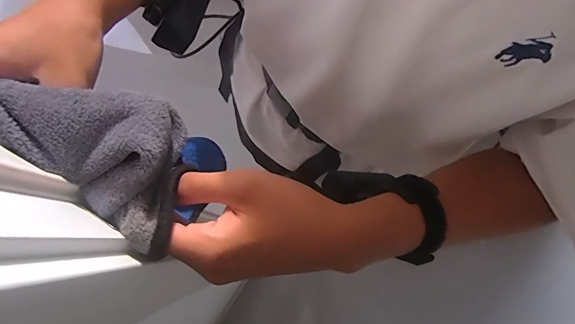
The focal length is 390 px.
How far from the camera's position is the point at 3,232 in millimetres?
726

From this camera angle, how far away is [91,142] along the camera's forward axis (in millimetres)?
220

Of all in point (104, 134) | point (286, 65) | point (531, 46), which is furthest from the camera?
point (286, 65)

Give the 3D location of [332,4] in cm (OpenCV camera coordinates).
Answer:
(3.0, -10.5, 26.1)

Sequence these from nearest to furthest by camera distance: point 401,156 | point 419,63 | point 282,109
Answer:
point 419,63, point 401,156, point 282,109

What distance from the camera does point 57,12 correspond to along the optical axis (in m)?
0.255

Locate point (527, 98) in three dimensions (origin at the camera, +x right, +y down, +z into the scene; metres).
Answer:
(0.139, -0.037, 0.228)

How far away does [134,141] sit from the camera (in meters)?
0.213

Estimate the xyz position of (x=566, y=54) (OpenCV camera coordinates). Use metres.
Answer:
(0.136, -0.052, 0.191)

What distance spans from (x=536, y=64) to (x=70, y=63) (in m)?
0.273

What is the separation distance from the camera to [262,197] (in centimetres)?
23.1

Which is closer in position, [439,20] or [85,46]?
[439,20]

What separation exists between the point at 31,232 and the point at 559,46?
881 millimetres

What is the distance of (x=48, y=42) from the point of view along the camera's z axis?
243 mm

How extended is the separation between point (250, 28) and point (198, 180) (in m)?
0.202

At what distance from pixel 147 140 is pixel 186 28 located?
15.8 cm

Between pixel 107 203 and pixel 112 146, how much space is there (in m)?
0.035

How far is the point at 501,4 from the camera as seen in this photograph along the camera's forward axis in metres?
0.193

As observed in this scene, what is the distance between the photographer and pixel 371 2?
235mm

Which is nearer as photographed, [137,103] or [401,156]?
[137,103]

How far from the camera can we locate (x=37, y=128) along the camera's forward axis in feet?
0.697

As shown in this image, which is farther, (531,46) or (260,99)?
(260,99)

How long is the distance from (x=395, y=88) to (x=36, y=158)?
23.9 centimetres
